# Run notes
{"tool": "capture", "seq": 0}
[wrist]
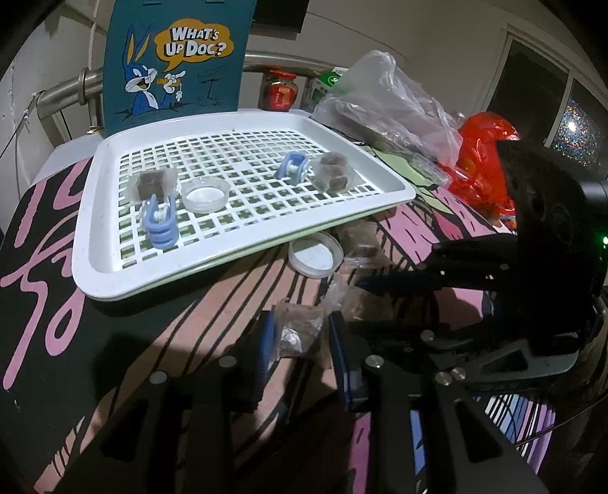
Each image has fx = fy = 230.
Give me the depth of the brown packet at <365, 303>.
5.7 inches.

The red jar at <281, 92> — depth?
16.9 inches.

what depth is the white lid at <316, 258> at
6.9 inches.

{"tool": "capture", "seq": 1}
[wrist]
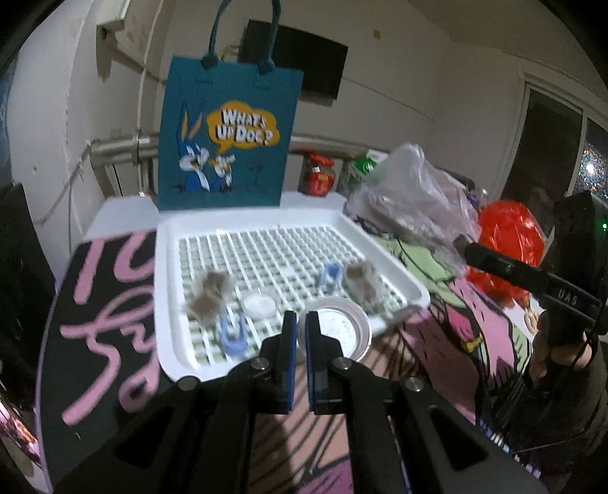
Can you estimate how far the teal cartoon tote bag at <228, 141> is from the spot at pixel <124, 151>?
9.2 inches.

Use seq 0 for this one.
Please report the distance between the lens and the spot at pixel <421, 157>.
14.7 inches.

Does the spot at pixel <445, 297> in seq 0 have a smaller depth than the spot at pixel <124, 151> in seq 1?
Yep.

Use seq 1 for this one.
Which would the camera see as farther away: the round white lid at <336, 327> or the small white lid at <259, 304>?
The small white lid.

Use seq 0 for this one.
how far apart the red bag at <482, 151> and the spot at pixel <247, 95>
21.4 inches.

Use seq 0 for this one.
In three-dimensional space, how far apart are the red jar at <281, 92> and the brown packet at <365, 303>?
19.6 inches.

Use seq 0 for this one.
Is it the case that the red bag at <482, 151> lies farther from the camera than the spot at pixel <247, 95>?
Nope.

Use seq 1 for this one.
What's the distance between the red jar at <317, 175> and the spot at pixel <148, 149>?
15.8 inches.

